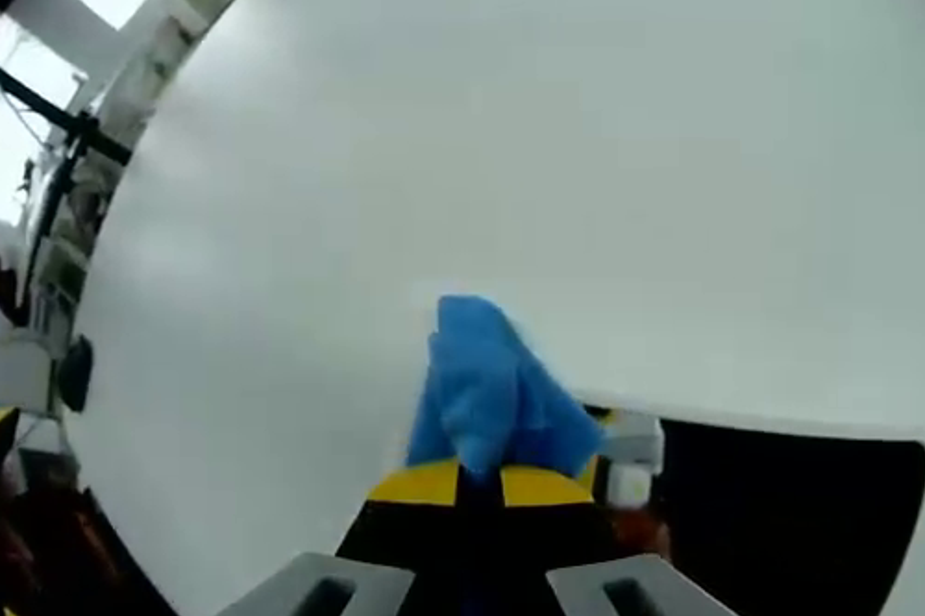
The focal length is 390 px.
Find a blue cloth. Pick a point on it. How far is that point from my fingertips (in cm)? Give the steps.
Where the fingertips would meet: pixel (493, 444), depth ≈ 12.8 cm
Blue cloth: pixel (494, 411), depth ≈ 10.4 cm
Ahead = object depth − fingertip depth = 10.4 − 12.8 = -2.4 cm
Right of the fingertips ≈ -0.2 cm
Down from the fingertips ≈ -2.0 cm
Distance = √(ahead² + right² + down²) = √((-2.4)² + (-0.2)² + (-2.0)²) = 3.1 cm
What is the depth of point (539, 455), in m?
0.104
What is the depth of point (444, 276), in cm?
16.3
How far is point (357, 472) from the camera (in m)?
0.150
